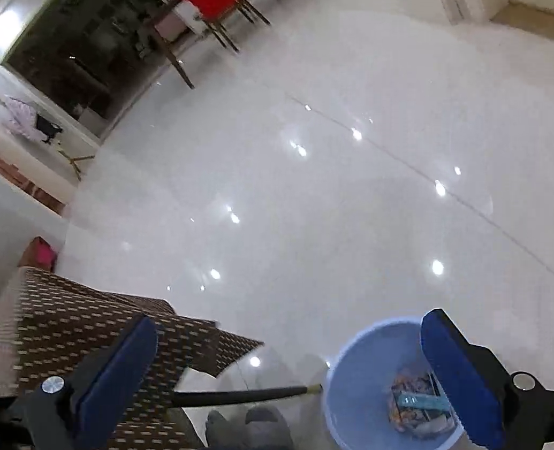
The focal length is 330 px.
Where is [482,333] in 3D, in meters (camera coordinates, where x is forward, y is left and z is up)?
(0.611, -0.458, -0.245)

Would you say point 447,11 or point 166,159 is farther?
point 166,159

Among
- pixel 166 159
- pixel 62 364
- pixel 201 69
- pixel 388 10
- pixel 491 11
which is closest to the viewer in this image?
pixel 62 364

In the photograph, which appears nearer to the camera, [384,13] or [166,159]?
[384,13]

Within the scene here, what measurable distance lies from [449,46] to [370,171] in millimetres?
713

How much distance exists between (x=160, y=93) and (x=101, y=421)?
388.6cm

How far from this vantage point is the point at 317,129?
1.330 meters

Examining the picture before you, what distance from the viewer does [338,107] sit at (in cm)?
132.6

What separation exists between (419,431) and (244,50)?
2.753 metres

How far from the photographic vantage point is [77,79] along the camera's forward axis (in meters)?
4.058

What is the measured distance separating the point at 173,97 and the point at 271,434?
9.851 feet

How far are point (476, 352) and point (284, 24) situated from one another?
9.084 ft

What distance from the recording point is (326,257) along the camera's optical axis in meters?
0.985

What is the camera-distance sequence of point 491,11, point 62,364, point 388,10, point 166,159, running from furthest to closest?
point 166,159 > point 388,10 > point 491,11 > point 62,364

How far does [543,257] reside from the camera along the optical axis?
0.590 metres

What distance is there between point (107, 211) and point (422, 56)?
2447 millimetres

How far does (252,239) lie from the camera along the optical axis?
4.020 ft

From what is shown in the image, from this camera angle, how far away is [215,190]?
61.30 inches

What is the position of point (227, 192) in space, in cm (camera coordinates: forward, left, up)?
(148.8, 22.6, 14.6)

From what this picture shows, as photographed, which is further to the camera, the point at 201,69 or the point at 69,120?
the point at 69,120

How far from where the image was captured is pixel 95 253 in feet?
7.246

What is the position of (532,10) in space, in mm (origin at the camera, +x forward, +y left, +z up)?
(908, -1144, 971)

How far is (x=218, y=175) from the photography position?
1.607 meters
